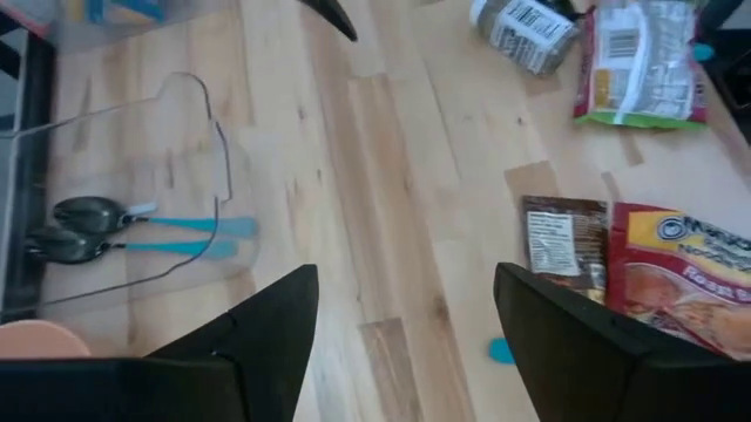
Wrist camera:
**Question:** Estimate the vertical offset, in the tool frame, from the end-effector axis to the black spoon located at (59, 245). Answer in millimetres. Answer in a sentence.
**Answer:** The up/down offset of the black spoon located at (59, 245) from the tool axis, in the gripper frame, is 99 millimetres down.

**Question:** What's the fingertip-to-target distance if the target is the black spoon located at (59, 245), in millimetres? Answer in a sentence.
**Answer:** The separation between the fingertips and the black spoon located at (59, 245) measures 415 millimetres.

